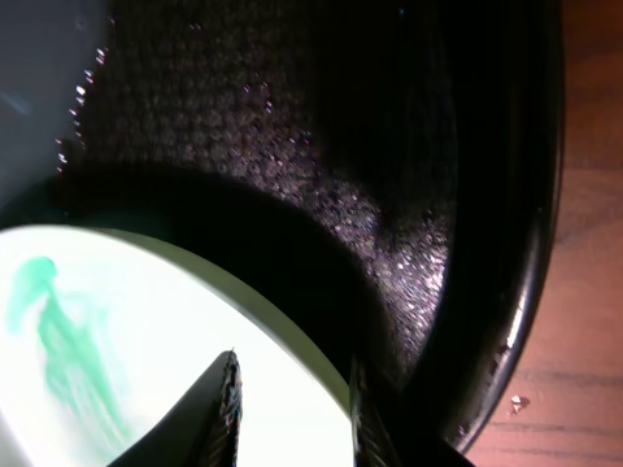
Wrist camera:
Checking the spot at (622,206) against the spot at (14,197), the one with less depth is the spot at (622,206).
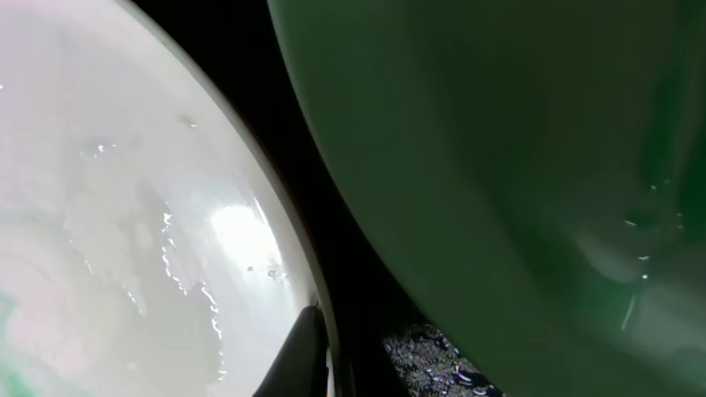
Checking the spot at (146,77) against the spot at (694,239), the one with less depth is the spot at (694,239).
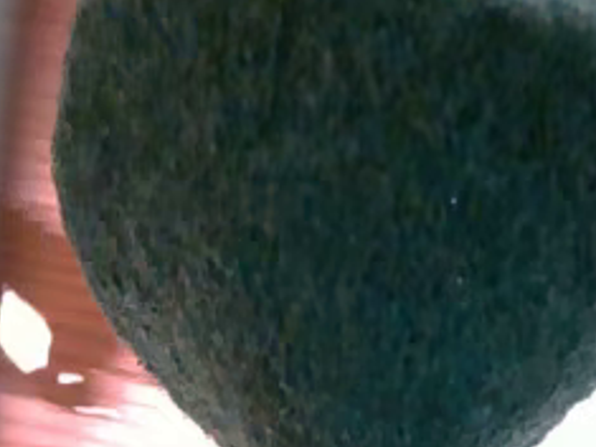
Checking the spot at (285,278) against the spot at (95,402), the one with less depth is the spot at (285,278).
